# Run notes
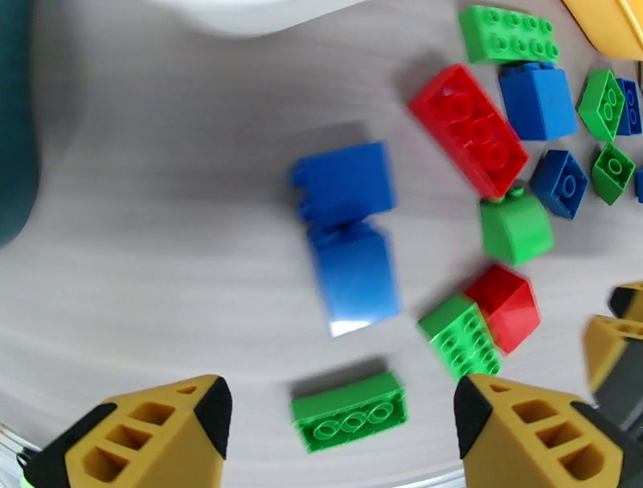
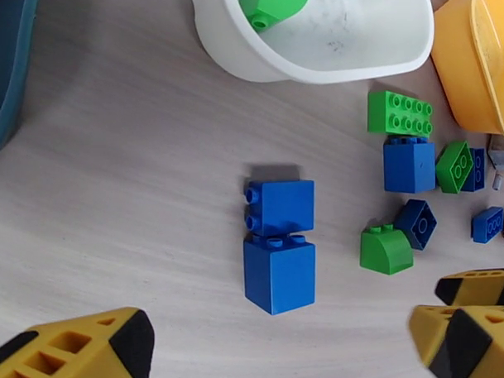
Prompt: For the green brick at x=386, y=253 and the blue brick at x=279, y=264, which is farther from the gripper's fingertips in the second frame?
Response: The green brick.

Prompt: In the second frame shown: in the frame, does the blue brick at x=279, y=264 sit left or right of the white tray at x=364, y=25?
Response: Left.

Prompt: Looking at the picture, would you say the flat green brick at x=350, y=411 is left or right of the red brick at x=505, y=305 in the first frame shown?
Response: Left.

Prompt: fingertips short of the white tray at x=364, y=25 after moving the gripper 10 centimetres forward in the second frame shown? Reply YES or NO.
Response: YES.

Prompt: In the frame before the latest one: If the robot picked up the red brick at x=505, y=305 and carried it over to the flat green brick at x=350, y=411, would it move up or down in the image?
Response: Down.

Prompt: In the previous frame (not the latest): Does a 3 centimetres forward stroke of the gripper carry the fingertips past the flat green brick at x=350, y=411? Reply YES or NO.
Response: NO.

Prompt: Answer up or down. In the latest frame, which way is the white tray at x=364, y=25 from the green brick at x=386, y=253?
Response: Up.

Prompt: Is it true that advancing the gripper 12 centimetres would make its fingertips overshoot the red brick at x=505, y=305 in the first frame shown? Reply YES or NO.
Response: YES.

